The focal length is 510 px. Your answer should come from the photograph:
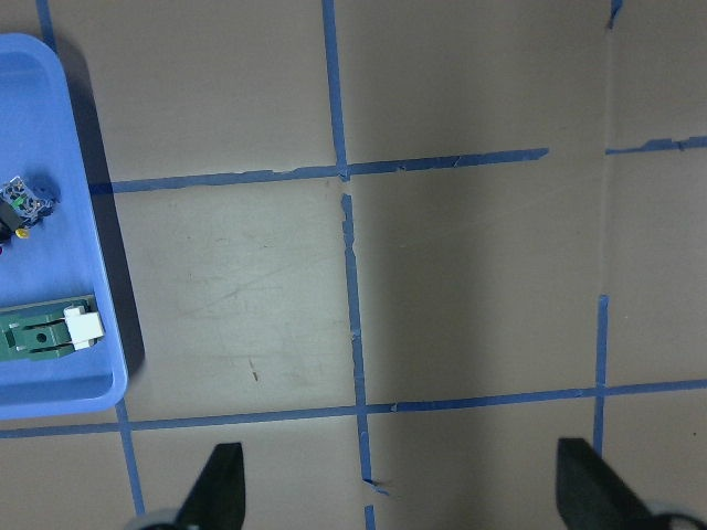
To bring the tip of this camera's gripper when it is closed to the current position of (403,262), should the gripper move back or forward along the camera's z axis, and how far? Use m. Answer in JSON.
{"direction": "forward", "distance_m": 0.323}

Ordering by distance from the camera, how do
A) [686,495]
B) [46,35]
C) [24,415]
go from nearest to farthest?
[46,35] < [24,415] < [686,495]

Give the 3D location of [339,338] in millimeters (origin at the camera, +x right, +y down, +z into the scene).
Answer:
(-16, 70, 501)

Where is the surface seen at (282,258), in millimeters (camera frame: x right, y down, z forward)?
(-70, -8, 481)

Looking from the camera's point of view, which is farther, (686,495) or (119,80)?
(686,495)

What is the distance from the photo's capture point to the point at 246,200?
1.535 ft

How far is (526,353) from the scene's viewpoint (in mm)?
507

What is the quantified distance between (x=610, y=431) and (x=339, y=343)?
29.5 cm

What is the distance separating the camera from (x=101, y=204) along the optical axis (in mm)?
467

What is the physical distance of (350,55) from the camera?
0.440 m

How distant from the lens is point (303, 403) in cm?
51.7

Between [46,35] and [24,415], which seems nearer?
[46,35]

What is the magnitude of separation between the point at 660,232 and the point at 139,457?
1.838 ft

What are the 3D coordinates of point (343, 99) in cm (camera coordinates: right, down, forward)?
(-1.2, -14.6, 44.8)

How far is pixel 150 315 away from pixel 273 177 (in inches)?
7.07

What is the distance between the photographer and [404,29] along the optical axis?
0.435m

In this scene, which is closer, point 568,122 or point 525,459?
point 568,122

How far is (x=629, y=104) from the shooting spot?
45.2 cm

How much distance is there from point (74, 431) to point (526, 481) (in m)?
0.471

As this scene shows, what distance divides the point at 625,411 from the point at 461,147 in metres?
0.319

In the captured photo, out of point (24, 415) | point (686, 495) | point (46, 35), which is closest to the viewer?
point (46, 35)

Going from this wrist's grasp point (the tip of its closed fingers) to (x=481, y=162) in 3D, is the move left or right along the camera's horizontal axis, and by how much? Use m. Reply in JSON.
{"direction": "right", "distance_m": 0.100}

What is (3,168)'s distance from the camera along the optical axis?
457mm

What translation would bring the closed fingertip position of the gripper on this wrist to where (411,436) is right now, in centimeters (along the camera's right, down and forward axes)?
(4.4, 11.7, 36.7)

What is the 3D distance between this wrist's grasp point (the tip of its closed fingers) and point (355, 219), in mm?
329

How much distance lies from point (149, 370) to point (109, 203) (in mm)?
166

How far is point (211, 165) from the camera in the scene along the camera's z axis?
0.461 m
